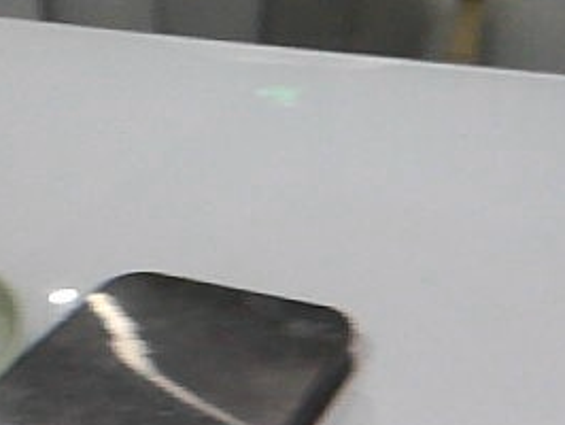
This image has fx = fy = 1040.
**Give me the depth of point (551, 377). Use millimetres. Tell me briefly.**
From where the picture was taken, point (551, 377) is about 506 millimetres away.

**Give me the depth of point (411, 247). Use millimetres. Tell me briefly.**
Point (411, 247) has a depth from the camera of 629 millimetres.

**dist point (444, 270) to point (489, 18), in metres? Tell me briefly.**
Between point (444, 270) and point (489, 18), the distance is 0.542 metres.

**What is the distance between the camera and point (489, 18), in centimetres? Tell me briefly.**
The distance from the camera to point (489, 18) is 107.9 centimetres.

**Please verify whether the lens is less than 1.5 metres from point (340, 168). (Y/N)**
Y

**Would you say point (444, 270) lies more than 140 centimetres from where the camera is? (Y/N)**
N

